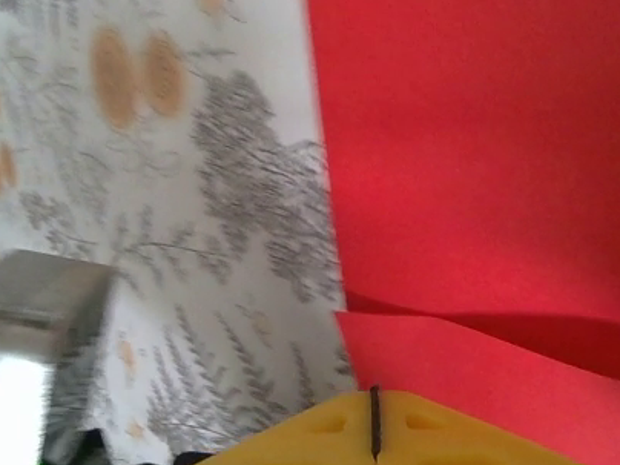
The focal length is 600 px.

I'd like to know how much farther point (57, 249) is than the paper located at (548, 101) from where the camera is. 9.5 inches
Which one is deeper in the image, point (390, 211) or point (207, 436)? point (207, 436)
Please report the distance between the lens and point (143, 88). 8.7 inches
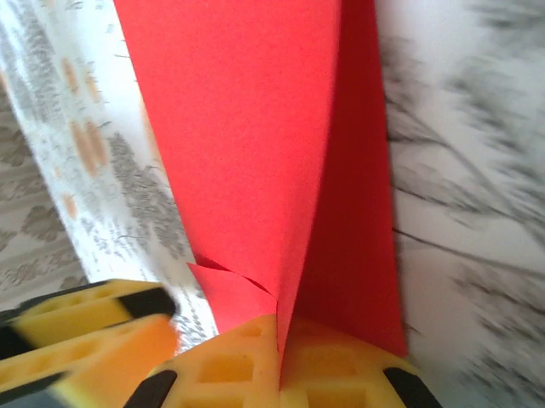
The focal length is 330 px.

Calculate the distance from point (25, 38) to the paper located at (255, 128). 10.4 inches
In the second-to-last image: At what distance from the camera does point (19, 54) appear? 12.5 inches
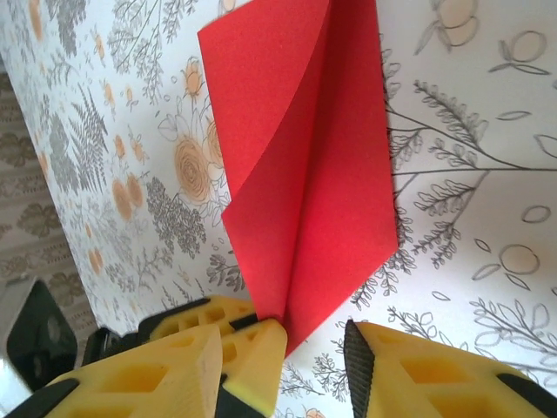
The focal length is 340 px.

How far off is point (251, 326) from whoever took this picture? 6.3 inches
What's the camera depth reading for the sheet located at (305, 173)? 5.3 inches
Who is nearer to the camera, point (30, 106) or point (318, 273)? point (318, 273)
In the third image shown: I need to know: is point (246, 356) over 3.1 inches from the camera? yes
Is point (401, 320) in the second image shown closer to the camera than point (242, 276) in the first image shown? yes
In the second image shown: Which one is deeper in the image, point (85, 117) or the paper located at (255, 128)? point (85, 117)
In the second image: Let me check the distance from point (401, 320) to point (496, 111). 1.7 inches
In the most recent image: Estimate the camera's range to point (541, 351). 3.8 inches
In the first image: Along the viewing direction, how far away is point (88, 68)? 10.0 inches
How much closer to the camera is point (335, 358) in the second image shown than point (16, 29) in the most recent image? 14.7 inches
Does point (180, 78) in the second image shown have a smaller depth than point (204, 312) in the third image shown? yes
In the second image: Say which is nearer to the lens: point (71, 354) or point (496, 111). point (496, 111)
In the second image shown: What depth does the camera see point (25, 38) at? 9.5 inches
